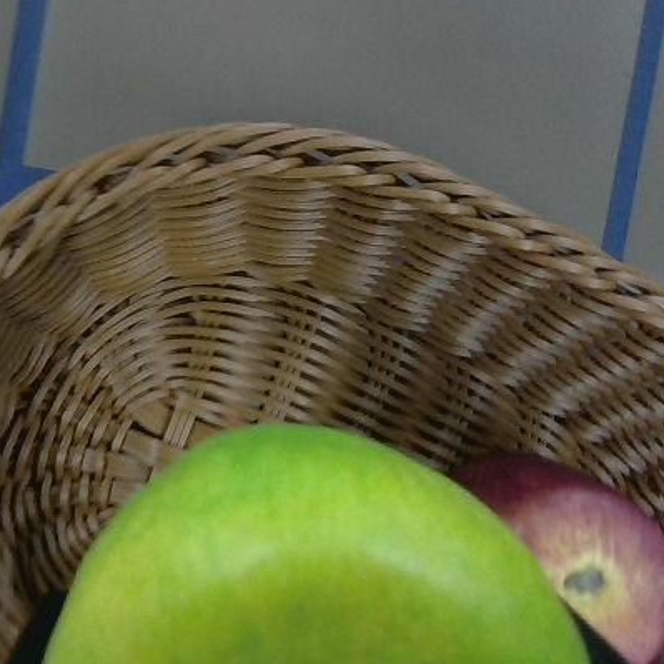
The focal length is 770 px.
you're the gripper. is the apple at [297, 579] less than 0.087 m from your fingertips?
Yes.
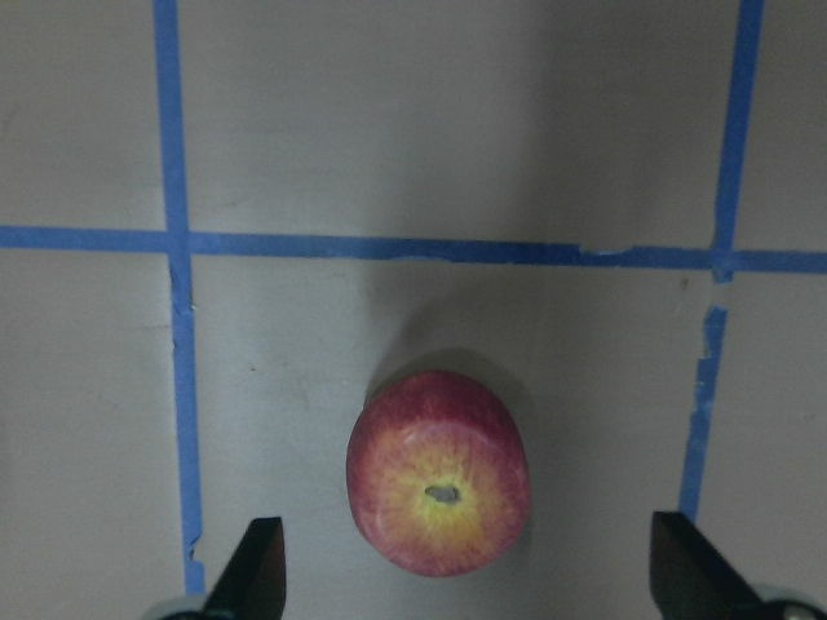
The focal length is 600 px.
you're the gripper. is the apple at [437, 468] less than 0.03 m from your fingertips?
No.
